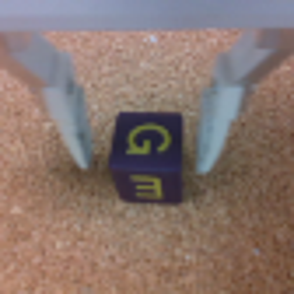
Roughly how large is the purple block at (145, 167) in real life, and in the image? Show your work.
Actual span ≈ 4.4 cm
Edge pixels: (145, 113), (145, 201)
Span in the image = 201 - 113 = 88 px
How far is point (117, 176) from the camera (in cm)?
17.1
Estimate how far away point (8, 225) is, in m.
0.193
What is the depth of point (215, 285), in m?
0.167
